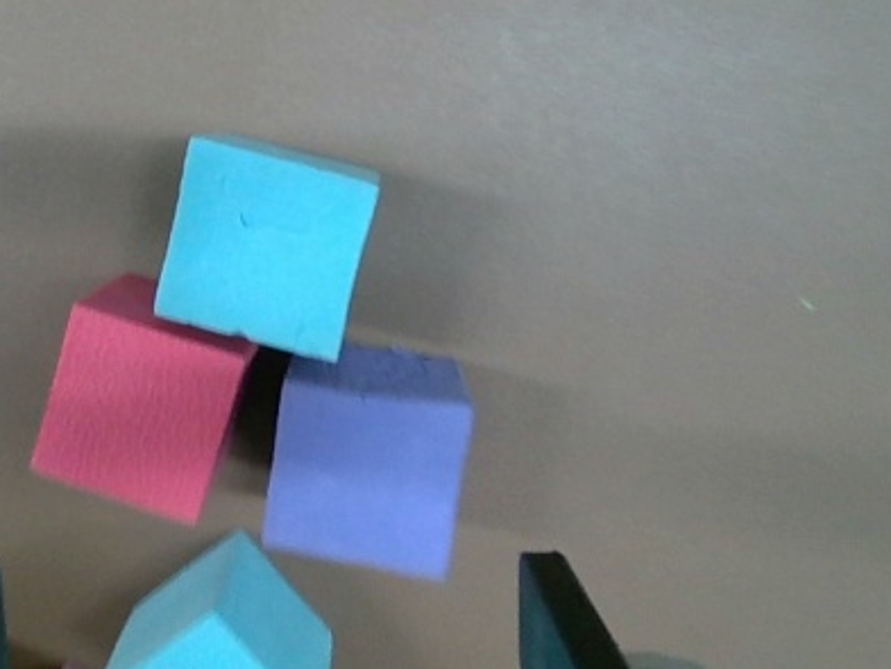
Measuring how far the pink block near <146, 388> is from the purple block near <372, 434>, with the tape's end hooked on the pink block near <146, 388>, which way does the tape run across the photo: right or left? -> right
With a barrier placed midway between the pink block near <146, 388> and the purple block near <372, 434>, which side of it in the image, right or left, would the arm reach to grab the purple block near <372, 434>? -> right
